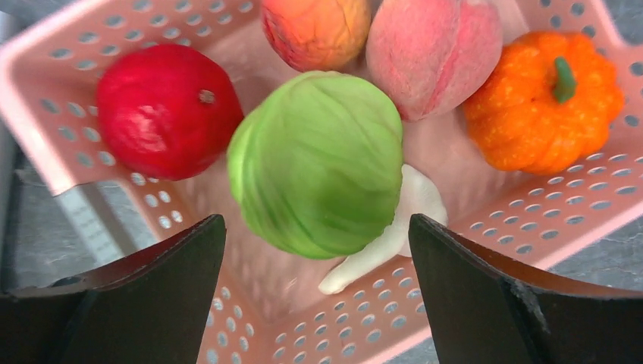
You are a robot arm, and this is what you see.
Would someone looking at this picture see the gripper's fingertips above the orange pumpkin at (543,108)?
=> Nope.
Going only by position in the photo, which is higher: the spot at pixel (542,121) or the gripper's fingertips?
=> In the photo, the spot at pixel (542,121) appears higher than the gripper's fingertips.
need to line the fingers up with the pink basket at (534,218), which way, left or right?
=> Right, no doubt.
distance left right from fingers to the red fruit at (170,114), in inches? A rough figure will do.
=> 3 in to the left, roughly.
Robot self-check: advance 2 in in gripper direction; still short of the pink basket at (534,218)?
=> Nope.
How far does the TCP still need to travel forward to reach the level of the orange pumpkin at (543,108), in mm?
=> About 60 mm along the axis.
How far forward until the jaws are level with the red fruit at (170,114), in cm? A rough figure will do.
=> About 4 cm.
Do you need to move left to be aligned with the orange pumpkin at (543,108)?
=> Nope.
